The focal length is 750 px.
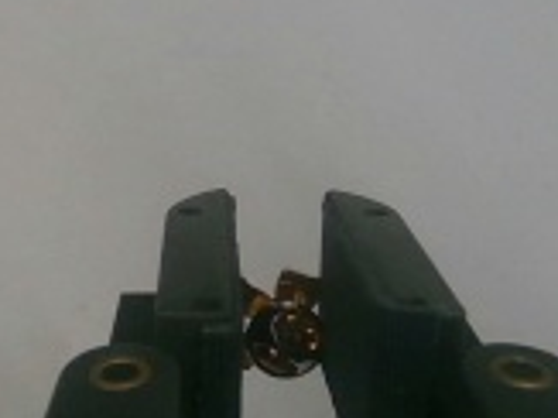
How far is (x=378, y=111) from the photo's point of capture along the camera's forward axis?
0.219 meters

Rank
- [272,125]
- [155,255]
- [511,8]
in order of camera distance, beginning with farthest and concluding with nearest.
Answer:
[511,8], [272,125], [155,255]

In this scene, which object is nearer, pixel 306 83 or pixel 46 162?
pixel 46 162

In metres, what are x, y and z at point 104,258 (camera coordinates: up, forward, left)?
(-0.013, 0.190, 0.046)

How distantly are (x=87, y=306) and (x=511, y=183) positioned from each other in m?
0.121

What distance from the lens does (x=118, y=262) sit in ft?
0.624

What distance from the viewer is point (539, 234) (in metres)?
0.210

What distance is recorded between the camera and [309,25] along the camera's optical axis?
0.229 metres

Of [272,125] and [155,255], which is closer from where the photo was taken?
[155,255]

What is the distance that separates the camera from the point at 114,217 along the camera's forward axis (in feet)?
0.640

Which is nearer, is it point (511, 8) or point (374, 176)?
point (374, 176)

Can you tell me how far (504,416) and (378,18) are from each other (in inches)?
7.34

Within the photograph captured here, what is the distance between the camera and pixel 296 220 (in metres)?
0.202

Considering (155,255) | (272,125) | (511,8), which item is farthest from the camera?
(511,8)

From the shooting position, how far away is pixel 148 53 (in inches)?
8.57

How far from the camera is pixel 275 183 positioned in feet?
0.675

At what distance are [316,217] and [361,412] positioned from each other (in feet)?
0.417

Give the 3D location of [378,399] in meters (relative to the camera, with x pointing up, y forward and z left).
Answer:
(-0.018, 0.074, -0.009)

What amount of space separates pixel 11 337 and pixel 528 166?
14.8cm

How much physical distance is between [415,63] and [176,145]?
7.7 cm

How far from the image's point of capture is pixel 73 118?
0.206 m

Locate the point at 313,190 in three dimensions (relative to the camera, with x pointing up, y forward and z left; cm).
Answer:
(0.5, 20.6, -0.9)

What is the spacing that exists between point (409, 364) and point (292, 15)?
174 millimetres
